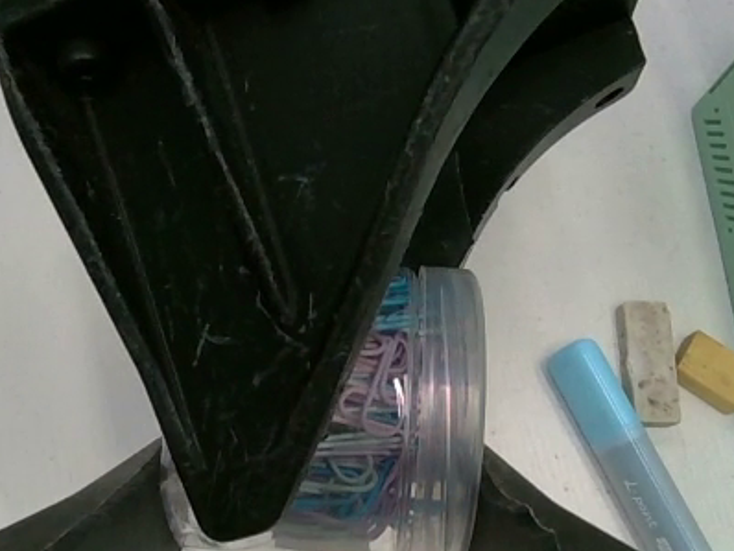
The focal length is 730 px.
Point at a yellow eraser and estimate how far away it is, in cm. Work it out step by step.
Position in the image: (710, 369)
Endpoints: (699, 397), (729, 351)
Span in pixels = sqrt((729 - 699)**2 + (397 - 351)**2) = 55 px
Real span ~ 2.4 cm
Depth = focal length * real span / span in pixels = 730 * 2.4 / 55 = 31.9 cm
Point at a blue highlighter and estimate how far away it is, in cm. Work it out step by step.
Position in the image: (666, 529)
Endpoints: (611, 488), (661, 460)
Span in pixels = sqrt((661 - 611)**2 + (488 - 460)**2) = 57 px
Real span ~ 2.3 cm
Depth = focal length * real span / span in pixels = 730 * 2.3 / 57 = 29.5 cm
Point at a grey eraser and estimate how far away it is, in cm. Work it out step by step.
Position in the image: (644, 323)
Endpoints: (642, 303), (654, 424)
Span in pixels = sqrt((654 - 642)**2 + (424 - 303)**2) = 122 px
Real span ~ 5.3 cm
Depth = focal length * real span / span in pixels = 730 * 5.3 / 122 = 31.7 cm
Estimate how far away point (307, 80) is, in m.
0.10
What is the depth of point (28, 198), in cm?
31.4
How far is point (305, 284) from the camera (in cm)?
10.4
